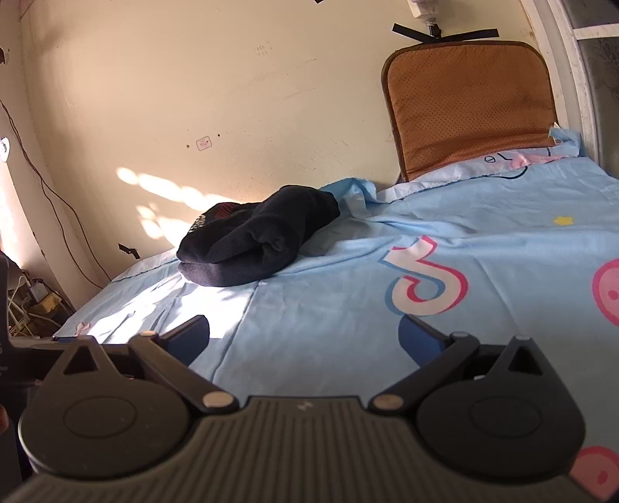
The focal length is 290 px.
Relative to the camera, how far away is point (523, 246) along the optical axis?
216 millimetres

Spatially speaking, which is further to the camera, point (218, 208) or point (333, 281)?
point (218, 208)

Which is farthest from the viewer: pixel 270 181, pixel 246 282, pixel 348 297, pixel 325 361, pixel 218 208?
pixel 270 181

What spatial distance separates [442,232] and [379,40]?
35.3 cm

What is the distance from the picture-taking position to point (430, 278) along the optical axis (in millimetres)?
241

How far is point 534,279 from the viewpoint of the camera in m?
0.185

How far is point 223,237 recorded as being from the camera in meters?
0.367

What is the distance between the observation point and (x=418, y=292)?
0.770ft

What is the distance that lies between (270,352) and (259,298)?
8.8cm

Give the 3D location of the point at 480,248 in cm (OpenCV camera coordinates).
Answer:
(16.7, -0.1, 24.2)

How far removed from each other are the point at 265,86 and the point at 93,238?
66.2cm

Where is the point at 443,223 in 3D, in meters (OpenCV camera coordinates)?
(0.157, -0.031, 0.304)

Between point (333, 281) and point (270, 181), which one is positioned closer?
point (333, 281)

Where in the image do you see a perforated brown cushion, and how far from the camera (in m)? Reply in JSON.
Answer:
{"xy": [470, 106], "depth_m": 0.391}

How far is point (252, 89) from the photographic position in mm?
462

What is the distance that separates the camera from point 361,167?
1.633 feet

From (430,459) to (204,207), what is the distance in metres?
0.612

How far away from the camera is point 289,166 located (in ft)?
1.706
